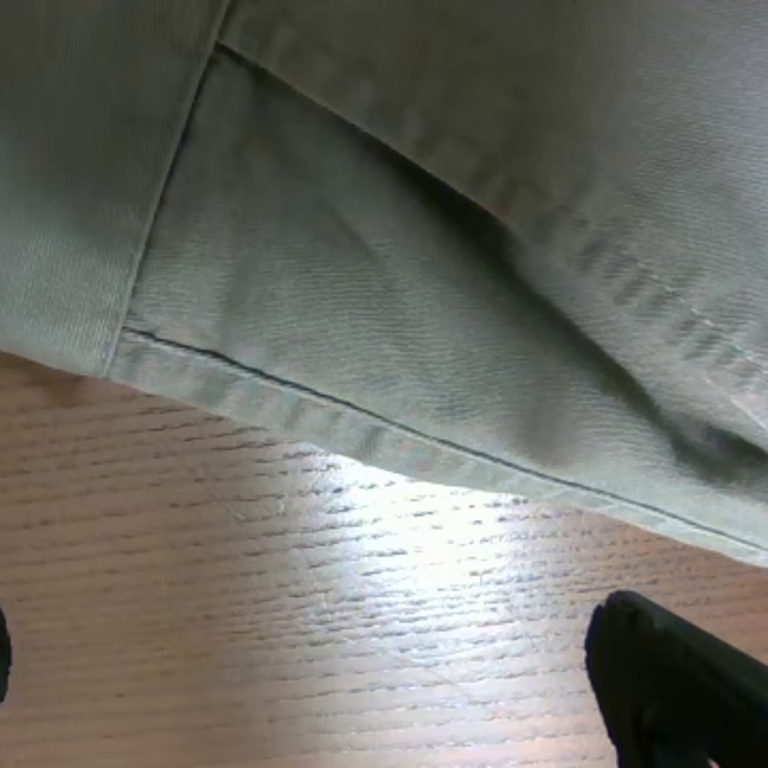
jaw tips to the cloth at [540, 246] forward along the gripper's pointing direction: 3.6 cm.
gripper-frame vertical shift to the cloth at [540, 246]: Up 4.4 cm.
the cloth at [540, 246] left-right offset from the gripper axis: Right 3.8 cm.
